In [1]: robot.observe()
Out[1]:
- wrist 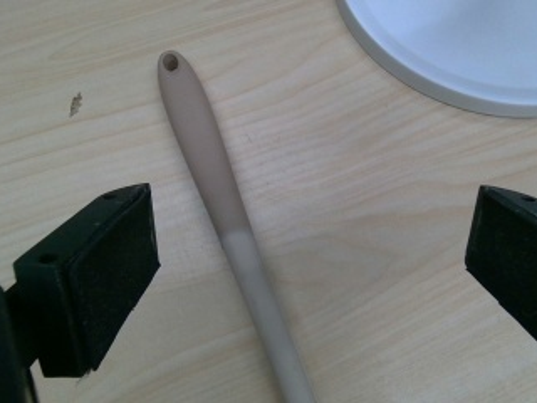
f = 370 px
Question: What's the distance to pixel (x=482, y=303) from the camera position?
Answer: 17.2 cm

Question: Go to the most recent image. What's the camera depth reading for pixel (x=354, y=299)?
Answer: 17.5 cm

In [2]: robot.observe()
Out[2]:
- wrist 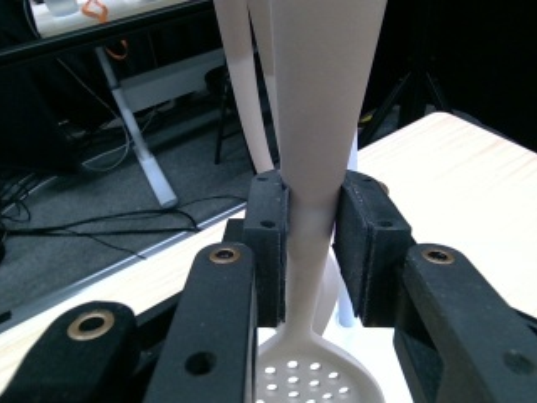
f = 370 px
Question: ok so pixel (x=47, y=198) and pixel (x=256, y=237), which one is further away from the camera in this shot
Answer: pixel (x=47, y=198)

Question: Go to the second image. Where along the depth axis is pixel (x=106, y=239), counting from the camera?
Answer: 143.6 cm

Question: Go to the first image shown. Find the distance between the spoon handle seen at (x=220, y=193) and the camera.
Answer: 18.0 cm

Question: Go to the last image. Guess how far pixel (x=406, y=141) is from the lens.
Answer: 60.3 cm

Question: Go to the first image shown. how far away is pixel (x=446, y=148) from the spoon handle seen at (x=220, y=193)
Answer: 12.8 cm

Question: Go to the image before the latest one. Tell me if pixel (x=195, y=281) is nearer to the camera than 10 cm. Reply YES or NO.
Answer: NO

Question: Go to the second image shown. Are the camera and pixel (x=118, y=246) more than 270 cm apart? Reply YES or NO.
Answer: NO

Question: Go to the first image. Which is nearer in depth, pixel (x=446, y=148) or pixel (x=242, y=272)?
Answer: pixel (x=242, y=272)

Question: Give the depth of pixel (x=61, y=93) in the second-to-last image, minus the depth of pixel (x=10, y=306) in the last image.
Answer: -103.9 cm

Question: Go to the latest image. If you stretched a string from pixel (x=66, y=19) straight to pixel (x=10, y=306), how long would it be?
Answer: 93.8 cm

